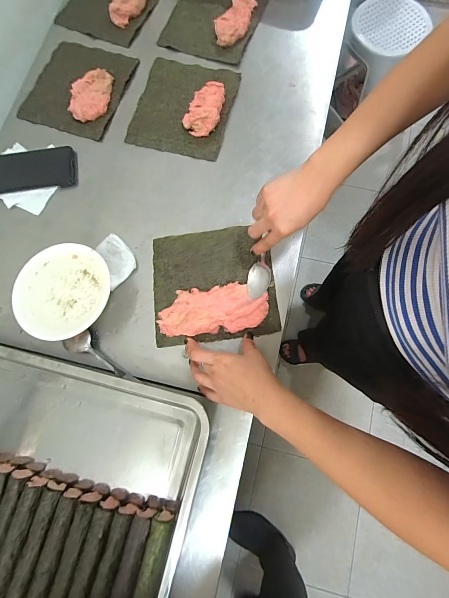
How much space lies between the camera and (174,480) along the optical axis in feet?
1.51

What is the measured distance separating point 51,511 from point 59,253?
0.36 metres

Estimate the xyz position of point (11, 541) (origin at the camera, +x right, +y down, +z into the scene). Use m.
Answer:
(-0.266, 0.306, 0.436)

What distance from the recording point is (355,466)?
28.6 centimetres

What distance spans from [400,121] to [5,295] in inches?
24.67

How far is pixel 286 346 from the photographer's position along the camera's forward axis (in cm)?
118.6

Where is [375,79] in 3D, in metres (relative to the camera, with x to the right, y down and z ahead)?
(0.563, -0.819, 0.980)

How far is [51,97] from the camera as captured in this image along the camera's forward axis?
575 mm

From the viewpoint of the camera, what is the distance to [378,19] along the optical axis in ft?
2.98

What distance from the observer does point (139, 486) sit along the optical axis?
0.47 m

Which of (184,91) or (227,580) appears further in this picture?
(227,580)

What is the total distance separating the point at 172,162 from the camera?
1.766 ft

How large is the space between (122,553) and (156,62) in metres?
0.80

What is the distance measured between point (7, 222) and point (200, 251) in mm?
349

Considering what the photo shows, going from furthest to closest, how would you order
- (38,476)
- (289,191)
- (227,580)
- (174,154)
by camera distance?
(227,580), (174,154), (38,476), (289,191)

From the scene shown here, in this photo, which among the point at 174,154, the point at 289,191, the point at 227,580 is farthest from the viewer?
the point at 227,580

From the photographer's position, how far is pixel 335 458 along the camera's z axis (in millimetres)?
299

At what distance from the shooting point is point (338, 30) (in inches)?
20.49

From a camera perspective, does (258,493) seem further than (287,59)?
Yes

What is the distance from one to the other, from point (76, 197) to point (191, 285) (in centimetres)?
27.5

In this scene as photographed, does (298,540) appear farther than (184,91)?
Yes

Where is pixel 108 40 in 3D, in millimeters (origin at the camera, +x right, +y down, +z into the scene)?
(-233, -534, 598)

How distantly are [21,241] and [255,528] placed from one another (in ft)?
3.68
